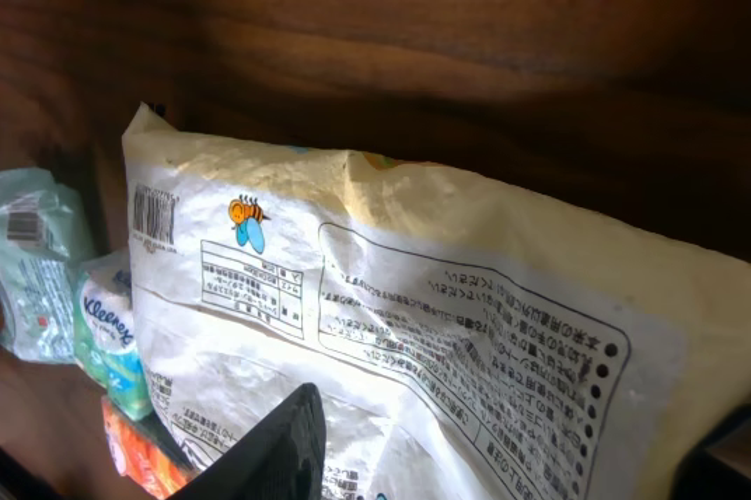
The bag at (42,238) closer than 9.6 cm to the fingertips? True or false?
False
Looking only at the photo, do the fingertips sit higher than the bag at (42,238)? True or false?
False
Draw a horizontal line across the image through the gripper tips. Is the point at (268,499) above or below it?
Below
